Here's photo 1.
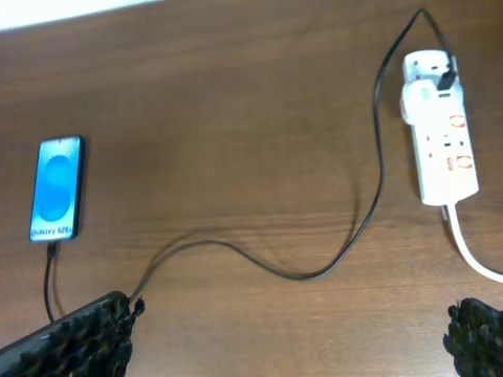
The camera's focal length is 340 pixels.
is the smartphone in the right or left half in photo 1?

Left

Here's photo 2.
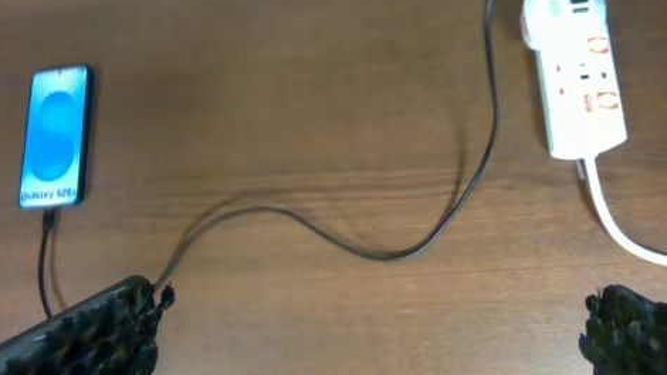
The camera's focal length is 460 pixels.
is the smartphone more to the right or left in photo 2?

Left

